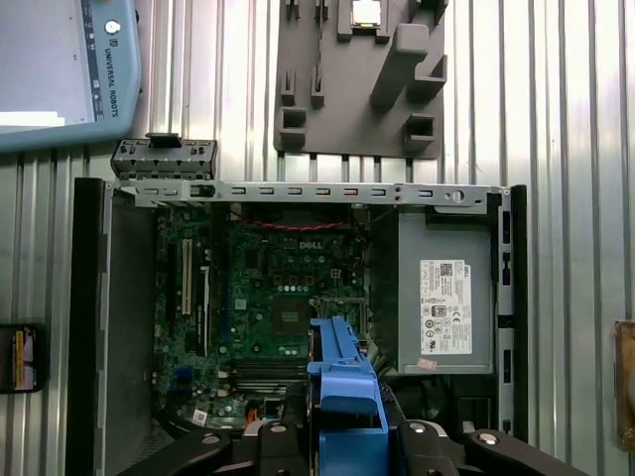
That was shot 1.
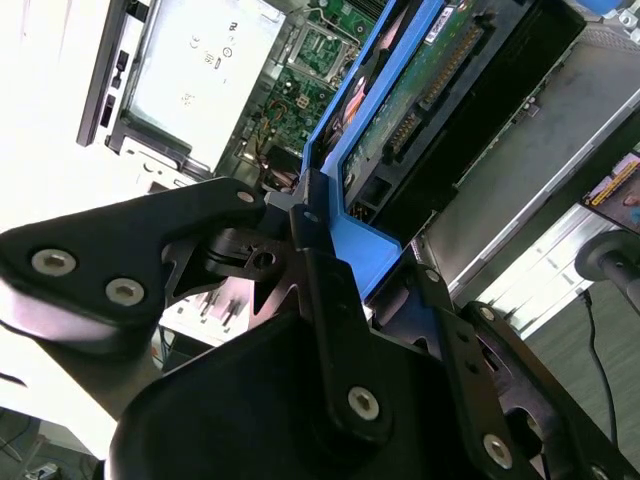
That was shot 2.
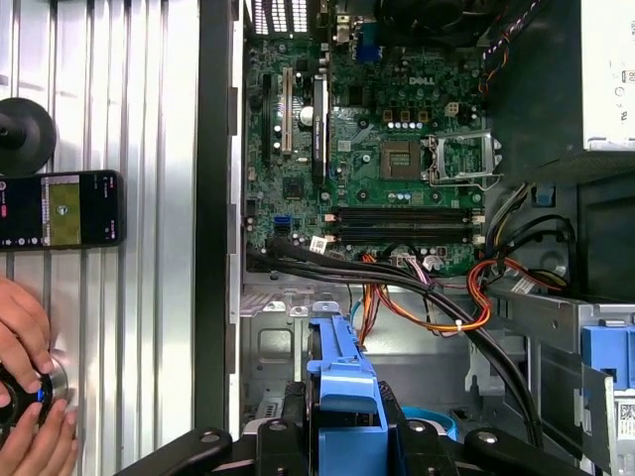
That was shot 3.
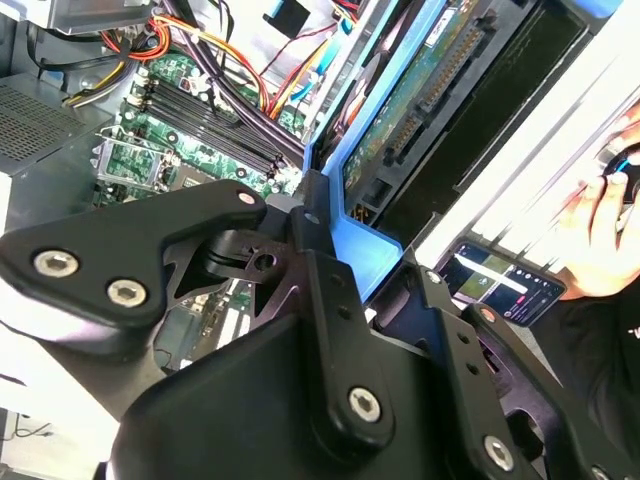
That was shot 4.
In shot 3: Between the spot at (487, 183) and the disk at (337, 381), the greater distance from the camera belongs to the spot at (487, 183).
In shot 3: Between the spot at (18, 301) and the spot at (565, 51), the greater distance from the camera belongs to the spot at (18, 301).
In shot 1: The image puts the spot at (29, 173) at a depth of 47.2cm.
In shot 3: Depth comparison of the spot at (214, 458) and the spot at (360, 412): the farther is the spot at (360, 412).
